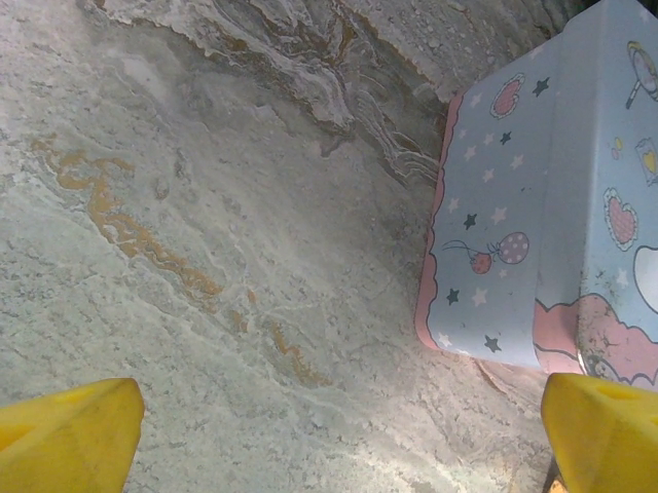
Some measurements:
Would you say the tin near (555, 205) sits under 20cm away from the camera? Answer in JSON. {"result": true}
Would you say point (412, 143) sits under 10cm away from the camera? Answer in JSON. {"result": false}
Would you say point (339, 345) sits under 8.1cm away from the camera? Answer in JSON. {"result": false}
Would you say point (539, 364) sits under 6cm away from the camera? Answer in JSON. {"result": false}
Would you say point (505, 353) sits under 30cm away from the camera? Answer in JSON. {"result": true}
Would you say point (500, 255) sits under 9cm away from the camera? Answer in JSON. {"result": false}
